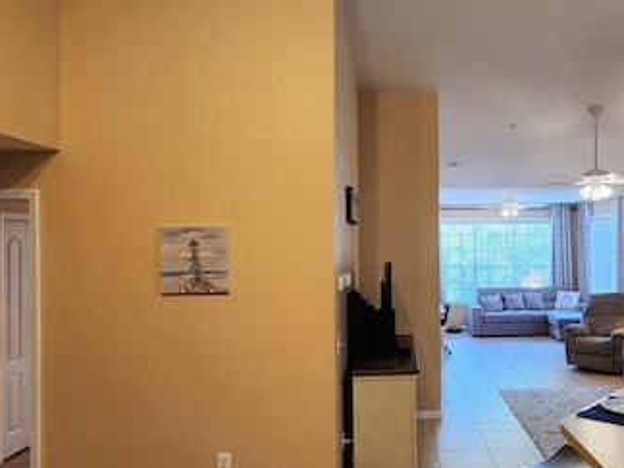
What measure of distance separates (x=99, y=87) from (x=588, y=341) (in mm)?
6157

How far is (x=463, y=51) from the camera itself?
431 cm

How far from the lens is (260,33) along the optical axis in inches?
125

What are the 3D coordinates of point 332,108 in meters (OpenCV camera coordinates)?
(0.13, -0.69, 3.10)

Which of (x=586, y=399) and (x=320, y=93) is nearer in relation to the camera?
(x=320, y=93)

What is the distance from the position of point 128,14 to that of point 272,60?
81cm

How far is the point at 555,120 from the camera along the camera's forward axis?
5.48 metres

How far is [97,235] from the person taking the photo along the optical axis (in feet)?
10.8

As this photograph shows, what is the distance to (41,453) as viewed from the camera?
130 inches

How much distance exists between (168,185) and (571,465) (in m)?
2.45

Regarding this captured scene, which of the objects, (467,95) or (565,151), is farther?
(565,151)

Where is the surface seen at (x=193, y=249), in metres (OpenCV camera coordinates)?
(-0.61, 0.08, 3.19)

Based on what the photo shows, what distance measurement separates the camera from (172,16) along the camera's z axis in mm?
3235

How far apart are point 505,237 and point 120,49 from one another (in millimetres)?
9462

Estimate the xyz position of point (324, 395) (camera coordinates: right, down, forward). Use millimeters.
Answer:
(84, 891, 3075)

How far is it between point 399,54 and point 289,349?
2620 mm

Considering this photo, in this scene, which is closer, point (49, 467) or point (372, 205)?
point (49, 467)

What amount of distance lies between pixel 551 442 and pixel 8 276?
4.28 m

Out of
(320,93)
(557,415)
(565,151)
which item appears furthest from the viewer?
(565,151)

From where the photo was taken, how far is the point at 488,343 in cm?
914

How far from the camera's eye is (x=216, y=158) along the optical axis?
3191mm

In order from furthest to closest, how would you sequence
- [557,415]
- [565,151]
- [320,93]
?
[565,151], [557,415], [320,93]

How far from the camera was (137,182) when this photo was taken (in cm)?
325
